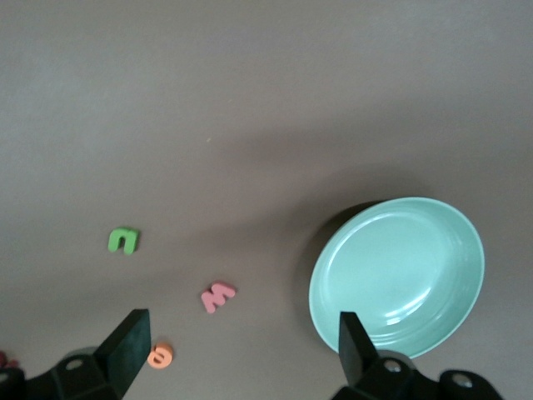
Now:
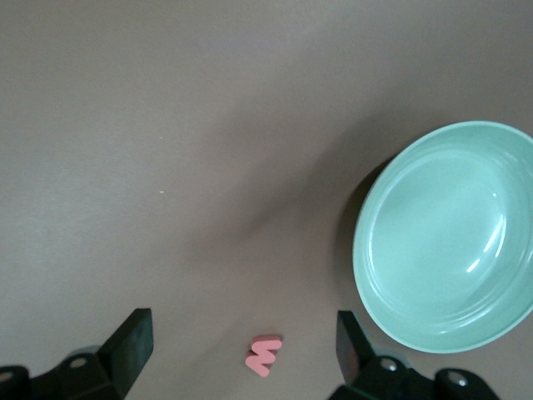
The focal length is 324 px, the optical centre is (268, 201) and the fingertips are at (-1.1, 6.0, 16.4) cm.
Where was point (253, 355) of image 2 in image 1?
[209, 293]
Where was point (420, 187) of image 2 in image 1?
[384, 233]
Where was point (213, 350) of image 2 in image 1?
[182, 275]
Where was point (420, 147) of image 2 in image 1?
[398, 204]
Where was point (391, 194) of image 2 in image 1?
[361, 230]
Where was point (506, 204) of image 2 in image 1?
[439, 274]
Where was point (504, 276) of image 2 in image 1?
[414, 324]
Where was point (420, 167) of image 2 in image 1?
[391, 218]
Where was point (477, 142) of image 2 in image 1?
[441, 219]
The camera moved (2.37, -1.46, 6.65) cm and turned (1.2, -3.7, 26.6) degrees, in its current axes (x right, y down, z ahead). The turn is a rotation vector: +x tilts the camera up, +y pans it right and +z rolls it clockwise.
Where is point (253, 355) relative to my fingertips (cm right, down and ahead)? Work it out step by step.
Match in image 1: (209, 293)
Lens distortion: small
With the camera's turn undone = (209, 293) rotated by (-1.2, 3.7, -26.6) degrees = (278, 312)
Disparity in y = 312 - 355 = -43 px
Pixels from centre = 312 - 201 = 111 px
Depth = (focal length · move down - pixels from centre · move ahead) / disparity = (324 · (-1.46) - 111 · 6.65) / (-43) = (-473.04 - 738.15) / (-43) = -1211.19 / (-43) = 28.2 cm
Right of the camera = (x - centre x) · depth / focal length = (253 - 268) · 28.2 / 324 = -1.3 cm
Down from the camera = (y - centre y) · depth / focal length = (355 - 201) · 28.2 / 324 = 13.4 cm
From the fingertips = (right, down, depth) - fingertips = (-1.3, 13.4, 28.2) - (-1.1, 6.0, 16.4) = (-0.2, 7.4, 11.8) cm
Is that point where the fingertips would close? no
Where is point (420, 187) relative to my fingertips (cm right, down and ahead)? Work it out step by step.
Match in image 1: (384, 233)
Lens distortion: small
With the camera's turn undone = (384, 233) rotated by (-1.2, 3.7, -26.6) degrees = (411, 179)
Disparity in x = 411 - 420 = -9 px, too small to triangulate
Estimated depth ≈ 26.7 cm
Right of the camera = (x - centre x) · depth / focal length = (420 - 268) · 26.7 / 324 = 12.5 cm
Down from the camera = (y - centre y) · depth / focal length = (187 - 201) · 26.7 / 324 = -1.2 cm
From the fingertips = (right, down, depth) - fingertips = (12.5, -1.2, 26.7) - (-1.1, 6.0, 16.4) = (13.6, -7.2, 10.3) cm
Is that point where the fingertips would close? no
